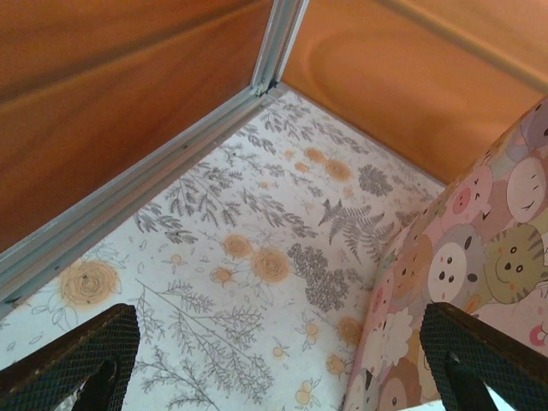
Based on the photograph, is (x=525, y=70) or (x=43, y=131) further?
(x=525, y=70)

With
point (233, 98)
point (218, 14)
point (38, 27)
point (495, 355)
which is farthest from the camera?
point (233, 98)

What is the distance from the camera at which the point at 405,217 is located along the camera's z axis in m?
0.47

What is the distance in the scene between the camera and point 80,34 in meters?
0.26

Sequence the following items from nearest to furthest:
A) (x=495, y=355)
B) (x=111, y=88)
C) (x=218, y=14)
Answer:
1. (x=495, y=355)
2. (x=111, y=88)
3. (x=218, y=14)

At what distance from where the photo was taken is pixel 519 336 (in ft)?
0.49

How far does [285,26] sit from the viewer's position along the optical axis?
537 mm

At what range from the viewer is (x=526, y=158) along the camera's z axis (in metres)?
0.21

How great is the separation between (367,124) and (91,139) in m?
0.44

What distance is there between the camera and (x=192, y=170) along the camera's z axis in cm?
40.3

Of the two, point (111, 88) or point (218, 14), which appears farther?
point (218, 14)

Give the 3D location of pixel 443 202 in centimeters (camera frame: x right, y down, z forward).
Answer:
(15.1, -0.2, 29.7)

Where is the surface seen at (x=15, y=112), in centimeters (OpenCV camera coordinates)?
(-19.3, -6.9, 24.7)

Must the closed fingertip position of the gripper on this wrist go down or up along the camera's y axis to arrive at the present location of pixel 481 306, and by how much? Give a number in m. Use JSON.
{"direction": "down", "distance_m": 0.023}

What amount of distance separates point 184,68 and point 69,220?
21.6 centimetres

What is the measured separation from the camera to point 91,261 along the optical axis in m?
0.30

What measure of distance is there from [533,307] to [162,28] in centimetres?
36.4

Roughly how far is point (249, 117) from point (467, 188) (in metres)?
0.33

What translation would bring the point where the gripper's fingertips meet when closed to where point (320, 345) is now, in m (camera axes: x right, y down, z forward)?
(0.043, 0.103, 0.227)

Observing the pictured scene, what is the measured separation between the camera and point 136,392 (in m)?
0.26

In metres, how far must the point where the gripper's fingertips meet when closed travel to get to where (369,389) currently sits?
0.21

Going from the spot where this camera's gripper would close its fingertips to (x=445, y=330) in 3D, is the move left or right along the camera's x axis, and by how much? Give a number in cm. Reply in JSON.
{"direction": "right", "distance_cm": 4.1}

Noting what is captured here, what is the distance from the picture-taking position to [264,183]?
0.43 metres

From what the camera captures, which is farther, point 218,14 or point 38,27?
point 218,14

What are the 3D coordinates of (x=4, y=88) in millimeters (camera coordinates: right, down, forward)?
(-187, -80, 229)

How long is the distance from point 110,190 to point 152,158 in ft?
0.26

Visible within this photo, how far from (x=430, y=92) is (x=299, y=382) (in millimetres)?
451
